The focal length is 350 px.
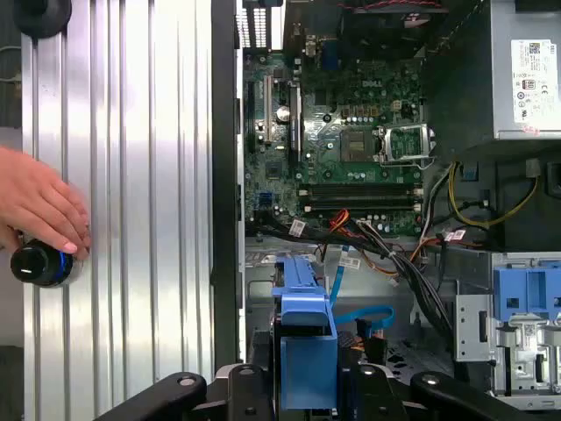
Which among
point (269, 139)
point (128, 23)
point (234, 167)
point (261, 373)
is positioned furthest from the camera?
point (128, 23)

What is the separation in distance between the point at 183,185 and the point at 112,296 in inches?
7.04

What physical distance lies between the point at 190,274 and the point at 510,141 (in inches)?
15.63

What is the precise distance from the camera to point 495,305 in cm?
31.0

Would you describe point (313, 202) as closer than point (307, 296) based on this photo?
No

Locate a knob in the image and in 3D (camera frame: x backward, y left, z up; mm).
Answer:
(39, 265), at (-416, 290, -62)

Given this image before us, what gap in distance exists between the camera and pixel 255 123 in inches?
17.82

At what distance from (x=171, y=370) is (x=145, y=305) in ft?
0.309

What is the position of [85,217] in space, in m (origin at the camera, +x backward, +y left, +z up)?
(-0.458, 0.255, -0.005)

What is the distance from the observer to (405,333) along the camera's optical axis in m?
0.472

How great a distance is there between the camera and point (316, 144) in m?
0.459

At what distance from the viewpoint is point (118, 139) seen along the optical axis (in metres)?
0.472

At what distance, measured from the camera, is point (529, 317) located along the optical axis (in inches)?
12.33

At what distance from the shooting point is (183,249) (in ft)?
1.550

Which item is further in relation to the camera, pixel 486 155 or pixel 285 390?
pixel 486 155

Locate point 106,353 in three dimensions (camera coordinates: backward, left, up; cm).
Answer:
(-46.6, 23.2, -18.8)

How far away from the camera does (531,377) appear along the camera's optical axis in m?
0.317

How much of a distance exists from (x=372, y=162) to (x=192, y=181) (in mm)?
243
